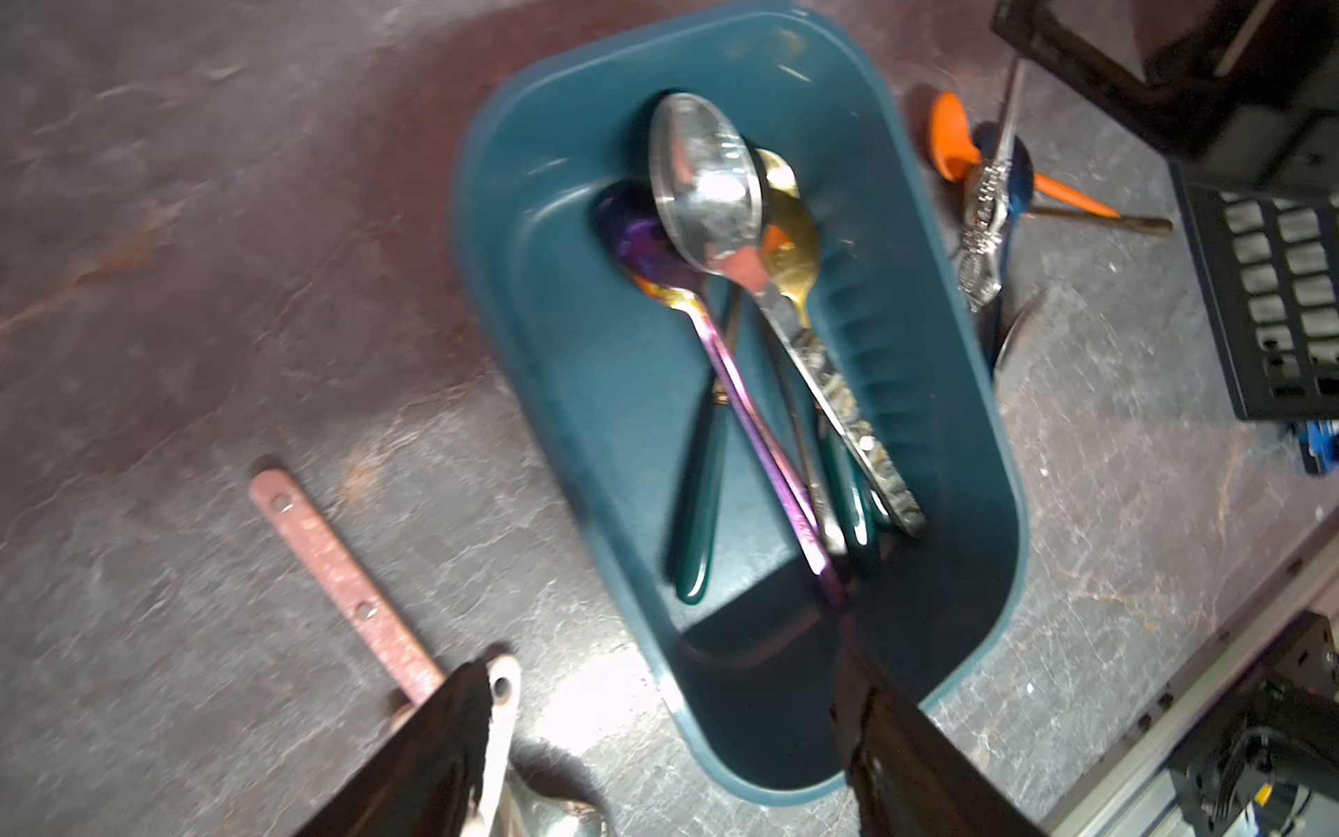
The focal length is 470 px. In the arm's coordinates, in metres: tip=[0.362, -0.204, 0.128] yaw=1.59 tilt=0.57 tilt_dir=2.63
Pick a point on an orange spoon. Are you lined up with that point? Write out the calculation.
Orange spoon: pixel (955, 155)
Going straight down, the gripper lands at: (583, 543)
Gap right in the picture ~ 0.198 m
Gap up in the picture ~ 0.182 m
Picture right, in the arm's axes = (cos(yaw), sin(yaw)) = (cos(1.59), sin(1.59)) = (-0.019, 1.000)
Picture up, in the arm's axes = (-sin(yaw), cos(yaw)) = (-1.000, -0.019)
Move = gap right * picture right + gap up * picture up = 0.198 * (-0.019, 1.000) + 0.182 * (-1.000, -0.019) = (-0.186, 0.195) m
New position = tip + move = (0.362, -0.204) + (-0.186, 0.195) = (0.176, -0.009) m
Distance to move = sqrt((-0.186)**2 + 0.195**2) = 0.269 m
Lined up (within 0.02 m)? 0.269 >= 0.02, so no
